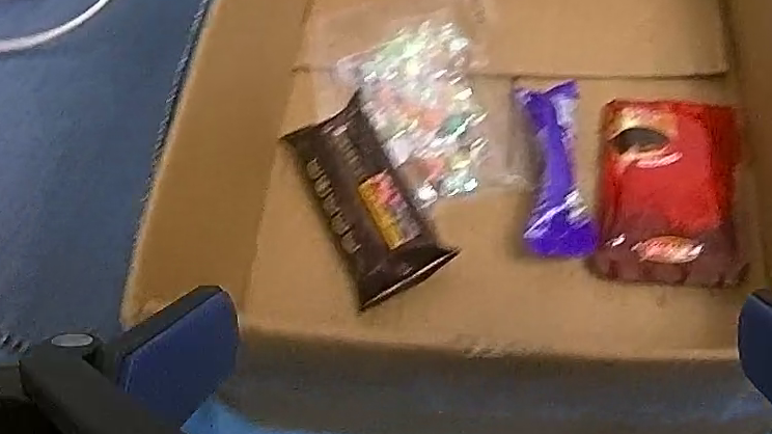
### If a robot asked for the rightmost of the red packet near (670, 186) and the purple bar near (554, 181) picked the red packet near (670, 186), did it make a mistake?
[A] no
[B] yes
[A] no

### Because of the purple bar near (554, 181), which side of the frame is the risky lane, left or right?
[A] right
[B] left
[A] right

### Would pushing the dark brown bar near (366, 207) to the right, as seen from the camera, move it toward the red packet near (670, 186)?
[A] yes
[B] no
[A] yes

